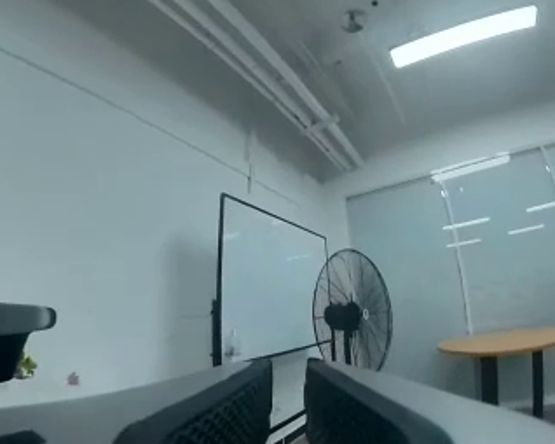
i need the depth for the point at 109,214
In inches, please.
That's 46.7in.

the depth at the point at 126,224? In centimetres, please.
It's 124.9cm away.

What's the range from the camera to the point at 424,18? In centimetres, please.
About 207.8cm.

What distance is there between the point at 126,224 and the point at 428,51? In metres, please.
Best guess: 2.350m.

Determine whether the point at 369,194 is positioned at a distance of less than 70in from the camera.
No.

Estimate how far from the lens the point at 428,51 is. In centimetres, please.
That's 164.6cm.

